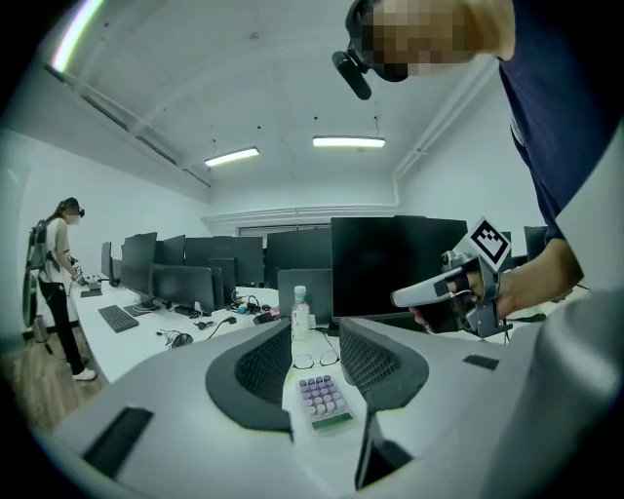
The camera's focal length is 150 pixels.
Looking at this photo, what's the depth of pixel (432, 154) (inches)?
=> Pixel (432, 154) sits 79 inches from the camera.
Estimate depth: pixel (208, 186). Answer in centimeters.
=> The distance from the camera to pixel (208, 186) is 375 centimeters.
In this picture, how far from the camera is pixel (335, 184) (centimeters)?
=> Pixel (335, 184) lies at roughly 333 centimeters from the camera.
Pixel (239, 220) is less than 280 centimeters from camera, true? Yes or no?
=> no
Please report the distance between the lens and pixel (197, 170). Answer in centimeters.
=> From the lens, pixel (197, 170) is about 313 centimeters away.
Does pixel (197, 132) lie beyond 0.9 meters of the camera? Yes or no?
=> yes
